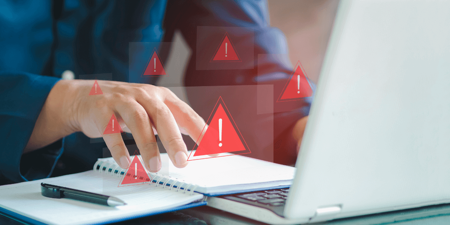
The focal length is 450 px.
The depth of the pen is 0.516 m.
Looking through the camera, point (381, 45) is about 0.437 m away.
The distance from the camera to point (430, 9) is 0.463 m.
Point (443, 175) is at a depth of 0.518 m.
